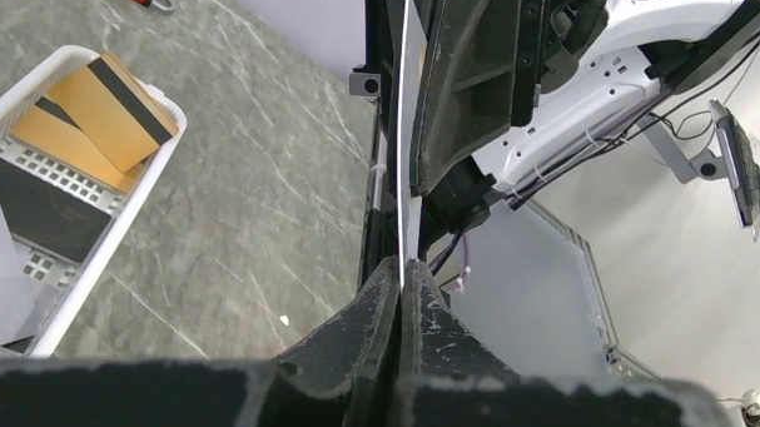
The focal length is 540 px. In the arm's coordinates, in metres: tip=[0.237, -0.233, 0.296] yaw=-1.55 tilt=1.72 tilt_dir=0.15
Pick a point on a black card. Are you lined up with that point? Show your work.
Black card: at (56, 222)
Where the gripper would land, going straight down: below the image
Error right in the image: about -0.101 m
Error up in the image: about 0.167 m
Image right, in the arm's axes = (cos(yaw), sin(yaw)) = (cos(-1.55), sin(-1.55)) = (0.021, -1.000)
Image up, in the arm's axes = (-sin(yaw), cos(yaw)) = (1.000, 0.021)
Move = error right * image right + error up * image up = -0.101 * (0.021, -1.000) + 0.167 * (1.000, 0.021) = (0.165, 0.105) m
New position = tip + move = (0.237, -0.233) + (0.165, 0.105) = (0.402, -0.128) m
Distance to move = sqrt(0.165^2 + 0.105^2) = 0.196 m
Lined up (within 0.02 m)? 0.196 >= 0.02, so no
